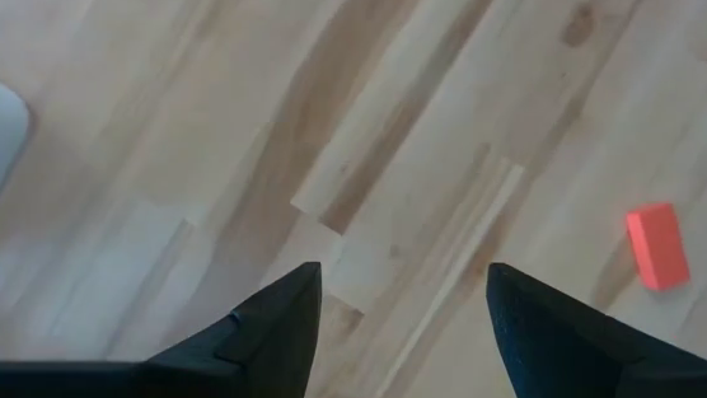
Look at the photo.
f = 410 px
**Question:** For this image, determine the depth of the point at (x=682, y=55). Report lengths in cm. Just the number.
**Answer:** 30

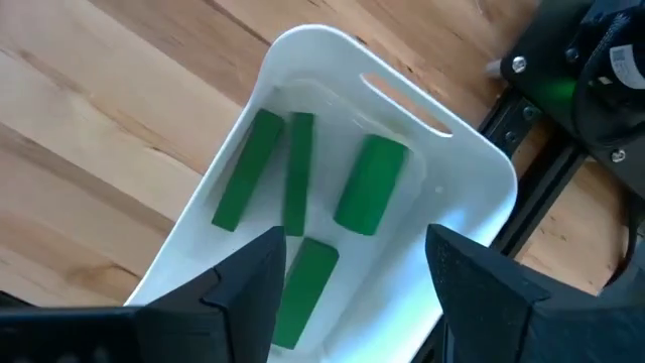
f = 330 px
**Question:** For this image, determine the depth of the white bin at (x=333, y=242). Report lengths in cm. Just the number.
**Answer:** 24

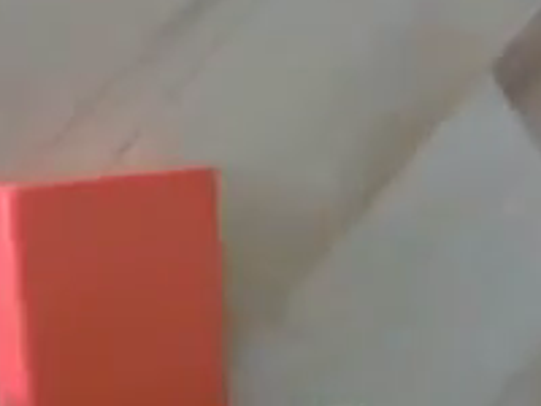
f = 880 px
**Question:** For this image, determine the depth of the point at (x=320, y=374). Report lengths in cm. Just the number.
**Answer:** 14

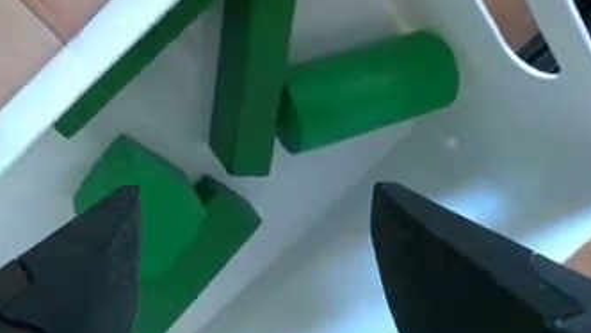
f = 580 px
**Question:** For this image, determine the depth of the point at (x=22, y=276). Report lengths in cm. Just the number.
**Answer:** 7

